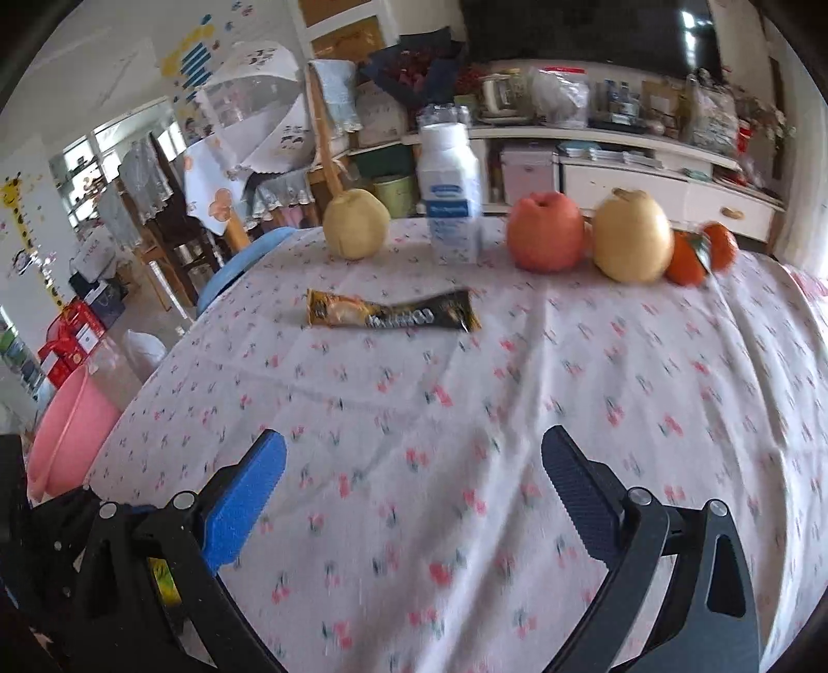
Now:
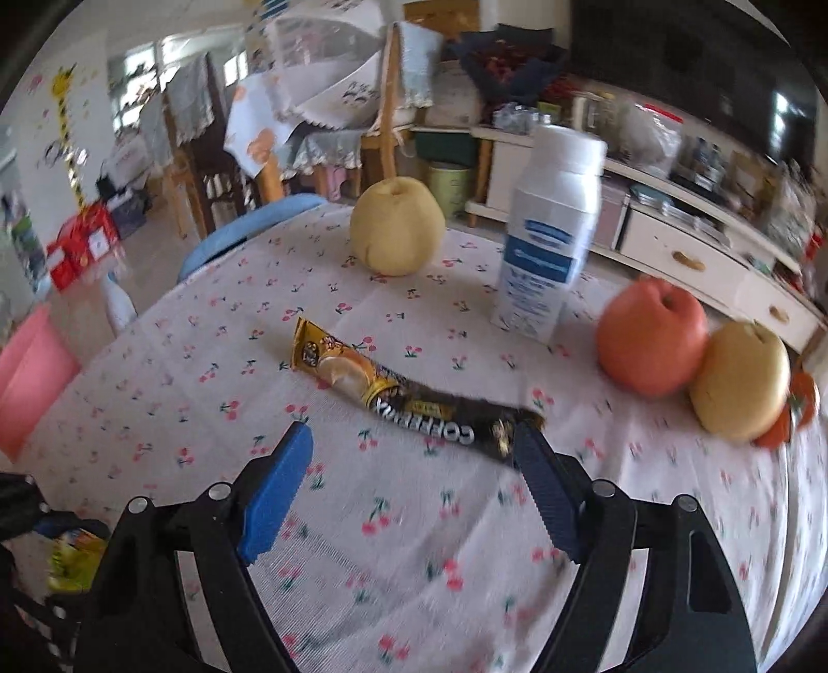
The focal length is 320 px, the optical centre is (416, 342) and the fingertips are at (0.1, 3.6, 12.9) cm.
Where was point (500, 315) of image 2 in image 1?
[440, 255]
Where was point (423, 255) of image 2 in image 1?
[379, 237]
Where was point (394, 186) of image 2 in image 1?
[346, 197]
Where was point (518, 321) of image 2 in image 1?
[452, 254]
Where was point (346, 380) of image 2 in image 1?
[347, 314]
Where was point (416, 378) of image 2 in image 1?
[392, 303]
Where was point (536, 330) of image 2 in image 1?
[466, 256]
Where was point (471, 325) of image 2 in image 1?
[422, 268]
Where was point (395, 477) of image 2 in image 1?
[391, 356]
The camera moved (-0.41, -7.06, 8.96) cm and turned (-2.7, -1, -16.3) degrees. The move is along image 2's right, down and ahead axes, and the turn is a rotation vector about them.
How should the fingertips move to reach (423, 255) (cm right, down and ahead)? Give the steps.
In image 1: (379, 237)
Lens distortion: too large to triangulate
Depth by eye ~ 23.6 cm
Right of the camera ~ 0.5 cm
Down from the camera ~ -6.6 cm
From the fingertips = (right, down, depth) - fingertips = (0.5, -6.6, 23.6) - (0.1, 3.6, 12.9) = (0.4, -10.2, 10.7) cm
Would closing now pinch that exact spot? no
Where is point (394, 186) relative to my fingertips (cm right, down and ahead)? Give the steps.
In image 1: (346, 197)
Lens distortion: too large to triangulate
Depth by eye ~ 22.5 cm
Right of the camera ~ -1.7 cm
Down from the camera ~ -12.0 cm
From the fingertips = (right, down, depth) - fingertips = (-1.7, -12.0, 22.5) - (0.1, 3.6, 12.9) = (-1.8, -15.6, 9.6) cm
Would closing now pinch that exact spot? no
